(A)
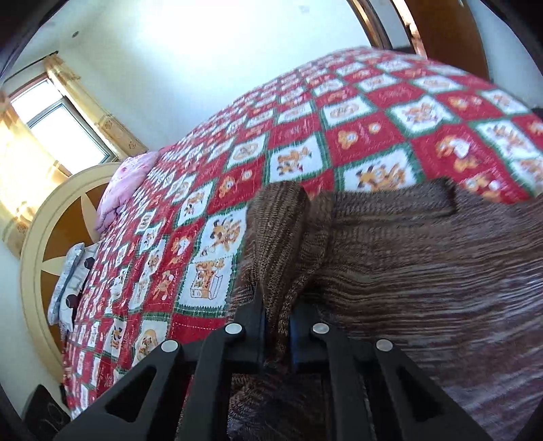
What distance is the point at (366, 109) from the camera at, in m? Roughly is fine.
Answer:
about 0.26 metres
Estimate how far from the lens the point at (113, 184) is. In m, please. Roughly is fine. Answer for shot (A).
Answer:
about 1.09 metres
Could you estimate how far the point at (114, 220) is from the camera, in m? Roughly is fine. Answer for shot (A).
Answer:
about 0.95 metres
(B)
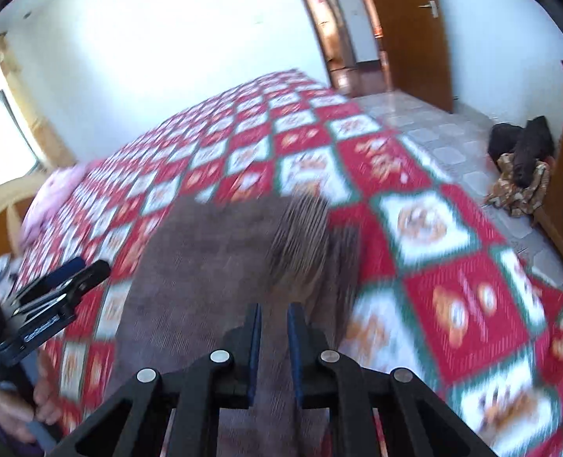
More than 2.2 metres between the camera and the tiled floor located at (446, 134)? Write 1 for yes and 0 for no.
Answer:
0
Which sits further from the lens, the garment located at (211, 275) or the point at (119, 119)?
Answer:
the point at (119, 119)
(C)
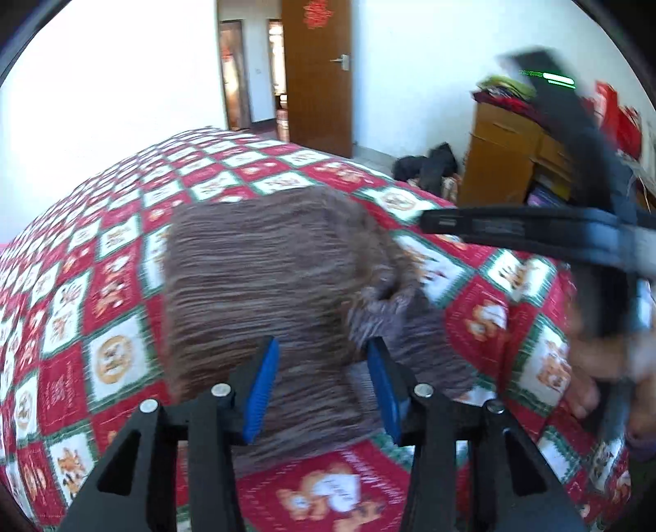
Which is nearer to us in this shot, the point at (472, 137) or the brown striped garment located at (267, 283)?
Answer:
the brown striped garment located at (267, 283)
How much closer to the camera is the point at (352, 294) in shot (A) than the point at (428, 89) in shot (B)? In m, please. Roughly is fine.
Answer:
1.52 metres
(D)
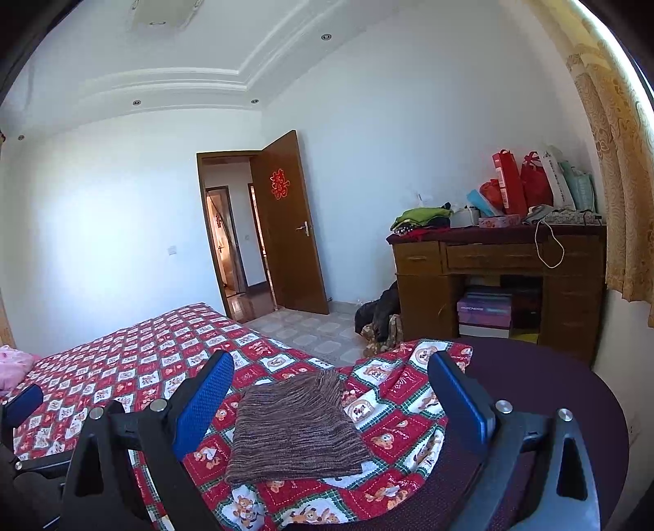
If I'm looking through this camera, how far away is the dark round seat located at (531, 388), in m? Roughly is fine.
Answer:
about 0.31 metres
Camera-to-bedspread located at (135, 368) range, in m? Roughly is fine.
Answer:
about 0.68 metres
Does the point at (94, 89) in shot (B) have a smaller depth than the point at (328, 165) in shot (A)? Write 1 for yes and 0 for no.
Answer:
0
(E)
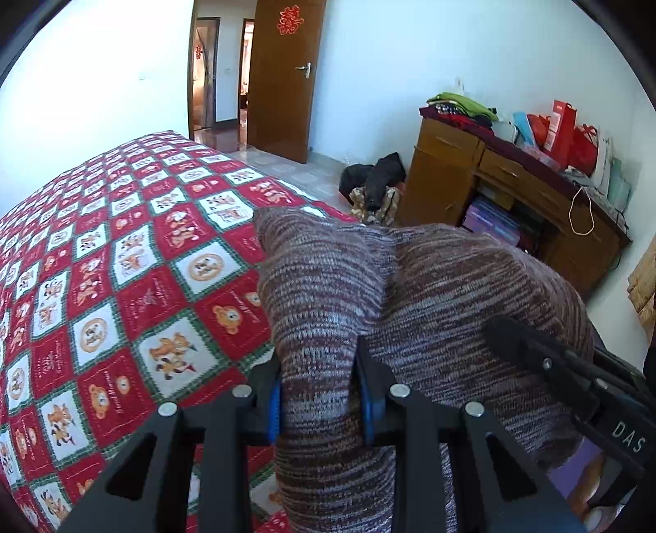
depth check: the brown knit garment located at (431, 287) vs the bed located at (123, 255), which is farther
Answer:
the bed
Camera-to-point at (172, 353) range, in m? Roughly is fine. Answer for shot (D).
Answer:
about 0.80 metres
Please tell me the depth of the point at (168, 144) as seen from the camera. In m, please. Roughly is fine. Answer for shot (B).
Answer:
about 0.71 metres
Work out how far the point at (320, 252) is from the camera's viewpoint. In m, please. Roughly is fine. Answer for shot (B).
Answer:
about 0.21 metres
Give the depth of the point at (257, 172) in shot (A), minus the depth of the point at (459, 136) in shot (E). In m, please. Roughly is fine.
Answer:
-0.64 metres
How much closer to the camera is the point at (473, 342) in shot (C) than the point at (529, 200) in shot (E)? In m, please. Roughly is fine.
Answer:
0.66 metres
